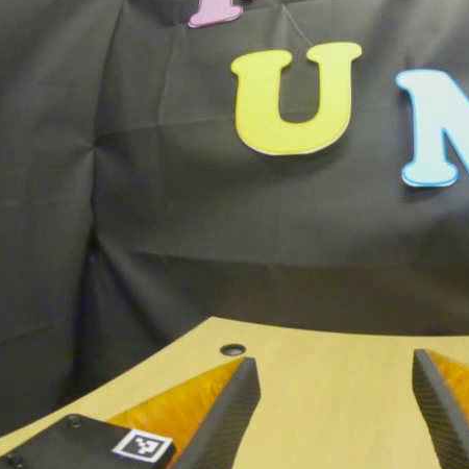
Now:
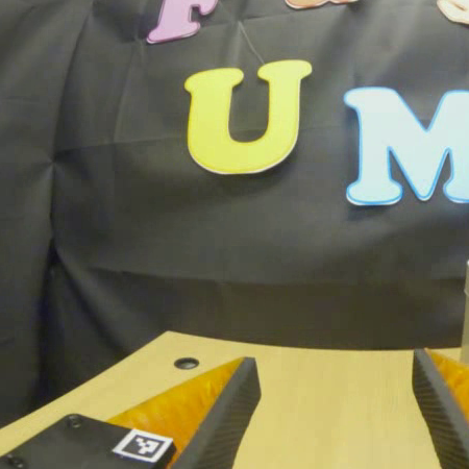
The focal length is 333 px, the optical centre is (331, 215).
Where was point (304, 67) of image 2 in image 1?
[354, 49]
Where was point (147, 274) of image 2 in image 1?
[193, 258]
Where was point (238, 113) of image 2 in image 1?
[287, 94]
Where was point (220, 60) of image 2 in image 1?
[266, 43]
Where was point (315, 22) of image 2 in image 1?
[360, 6]
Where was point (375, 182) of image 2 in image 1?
[430, 164]
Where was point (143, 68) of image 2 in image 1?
[185, 51]
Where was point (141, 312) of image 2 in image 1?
[184, 297]
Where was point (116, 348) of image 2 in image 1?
[156, 335]
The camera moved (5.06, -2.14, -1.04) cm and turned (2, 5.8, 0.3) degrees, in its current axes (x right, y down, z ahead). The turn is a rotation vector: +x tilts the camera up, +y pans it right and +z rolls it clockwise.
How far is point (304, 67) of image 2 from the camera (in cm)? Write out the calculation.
Match in image 1: (354, 49)
Lens distortion: too large to triangulate
Depth: about 81.5 cm
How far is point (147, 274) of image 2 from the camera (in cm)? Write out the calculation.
Match in image 1: (193, 258)
Lens distortion: too large to triangulate
Depth: about 82.7 cm
